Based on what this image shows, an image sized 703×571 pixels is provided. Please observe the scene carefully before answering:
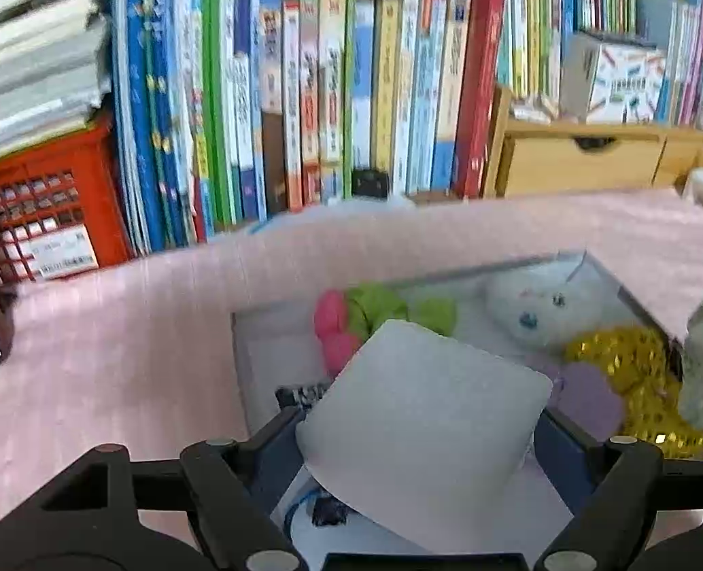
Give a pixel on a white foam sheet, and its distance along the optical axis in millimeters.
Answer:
[427,421], 131 millimeters

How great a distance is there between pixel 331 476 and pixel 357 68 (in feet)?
1.355

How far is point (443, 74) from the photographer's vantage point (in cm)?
46.3

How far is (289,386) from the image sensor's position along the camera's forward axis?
0.311 metres

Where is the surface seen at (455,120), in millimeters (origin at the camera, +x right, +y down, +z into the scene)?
(103, -171, 497)

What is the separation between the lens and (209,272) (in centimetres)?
41.6

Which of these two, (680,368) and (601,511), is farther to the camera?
(680,368)

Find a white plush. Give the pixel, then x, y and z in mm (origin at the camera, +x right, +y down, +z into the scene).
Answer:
(536, 304), at (127, 13, 334)

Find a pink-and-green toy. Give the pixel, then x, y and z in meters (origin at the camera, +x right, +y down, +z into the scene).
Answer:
(359, 313), at (0.005, 0.018, 0.326)

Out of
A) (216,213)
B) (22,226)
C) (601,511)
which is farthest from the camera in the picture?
(216,213)

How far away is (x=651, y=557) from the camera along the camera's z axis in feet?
0.164

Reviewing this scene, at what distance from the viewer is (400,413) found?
13.4 centimetres

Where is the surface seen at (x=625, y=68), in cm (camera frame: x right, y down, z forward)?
(29.6, -24.6, 46.8)

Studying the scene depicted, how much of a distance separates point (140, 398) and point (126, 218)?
180mm

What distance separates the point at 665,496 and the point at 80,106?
389mm

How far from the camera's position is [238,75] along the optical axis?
0.401 metres

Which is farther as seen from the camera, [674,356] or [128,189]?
[128,189]

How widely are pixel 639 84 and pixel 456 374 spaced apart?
52.3 cm

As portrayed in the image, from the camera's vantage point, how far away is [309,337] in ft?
1.124

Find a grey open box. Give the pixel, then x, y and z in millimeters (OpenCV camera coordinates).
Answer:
(253, 317), at (-67, 21, 340)

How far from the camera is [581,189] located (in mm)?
532
